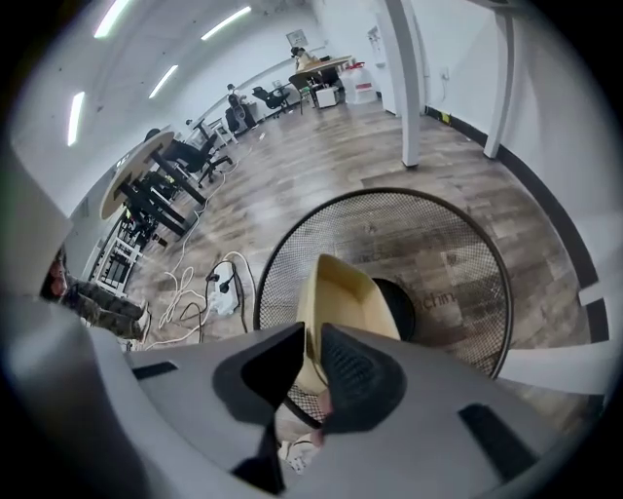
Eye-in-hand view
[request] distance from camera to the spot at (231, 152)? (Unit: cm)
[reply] It's roughly 243.8 centimetres from the lens.
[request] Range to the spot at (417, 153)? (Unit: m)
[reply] 0.450 metres or so.
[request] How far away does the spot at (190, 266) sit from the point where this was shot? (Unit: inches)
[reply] Around 30.2 inches.
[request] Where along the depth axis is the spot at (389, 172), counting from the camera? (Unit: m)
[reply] I'd estimate 0.541 metres.
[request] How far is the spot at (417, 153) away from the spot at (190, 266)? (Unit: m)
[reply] Around 1.332 metres, point to point.
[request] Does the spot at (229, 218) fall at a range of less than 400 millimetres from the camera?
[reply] no
